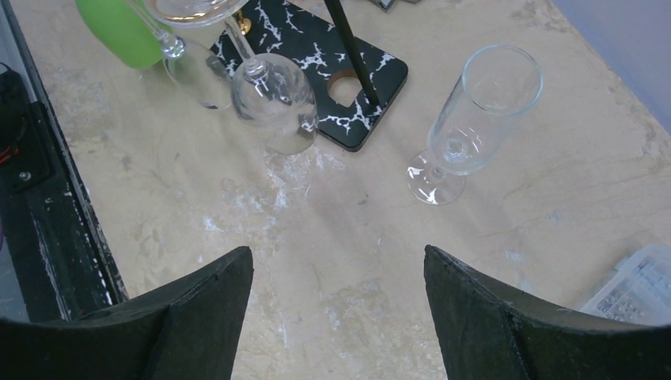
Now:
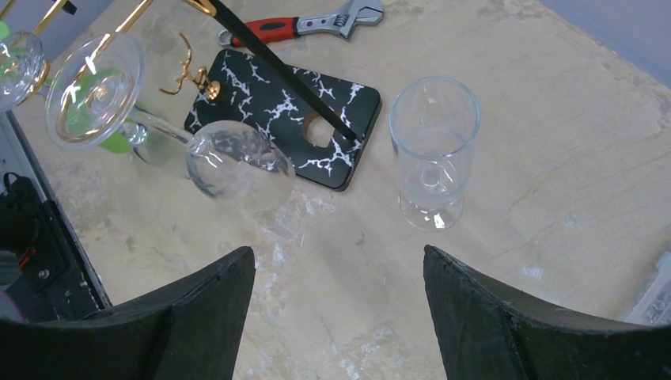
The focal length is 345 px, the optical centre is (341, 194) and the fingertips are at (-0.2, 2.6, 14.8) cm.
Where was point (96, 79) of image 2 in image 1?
out of view
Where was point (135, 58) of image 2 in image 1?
out of view
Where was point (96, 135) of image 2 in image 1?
[194, 20]
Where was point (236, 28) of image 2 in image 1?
out of view
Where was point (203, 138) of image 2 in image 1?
[262, 63]
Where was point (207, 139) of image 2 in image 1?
[265, 66]
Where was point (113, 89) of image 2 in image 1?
out of view
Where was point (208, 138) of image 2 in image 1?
[265, 64]
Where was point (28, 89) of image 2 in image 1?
out of view
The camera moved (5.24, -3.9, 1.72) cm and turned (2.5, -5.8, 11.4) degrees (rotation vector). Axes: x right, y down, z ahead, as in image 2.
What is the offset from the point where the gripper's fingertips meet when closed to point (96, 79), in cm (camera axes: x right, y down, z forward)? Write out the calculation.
In image 1: out of view, so can't triangulate
Estimated depth ≈ 18.3 cm
Right of the camera ≈ -13.2 cm
Down from the camera ≈ -6.2 cm
Offset = (right, down, depth) − fingertips = (-13.2, -6.2, 18.3) − (-0.2, 2.6, 14.8) = (-13.0, -8.8, 3.5) cm
Between the fingers? no
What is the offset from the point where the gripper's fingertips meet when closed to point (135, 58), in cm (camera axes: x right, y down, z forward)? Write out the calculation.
In image 1: out of view, so can't triangulate
Estimated depth ≈ 17.6 cm
Right of the camera ≈ -10.7 cm
Down from the camera ≈ -7.1 cm
Offset = (right, down, depth) − fingertips = (-10.7, -7.1, 17.6) − (-0.2, 2.6, 14.8) = (-10.5, -9.7, 2.8) cm
Between the fingers? no
